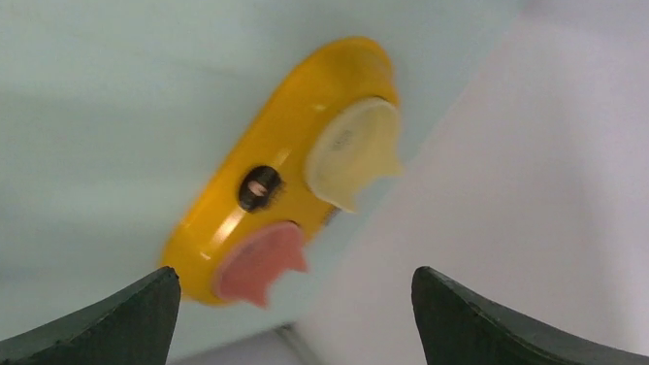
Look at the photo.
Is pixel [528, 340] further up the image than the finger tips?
No.
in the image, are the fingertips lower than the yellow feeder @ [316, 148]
Yes.
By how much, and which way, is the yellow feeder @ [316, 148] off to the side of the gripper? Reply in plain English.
2.2 cm right, more or less.
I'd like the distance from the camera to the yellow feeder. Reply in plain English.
About 42.1 cm from the camera.
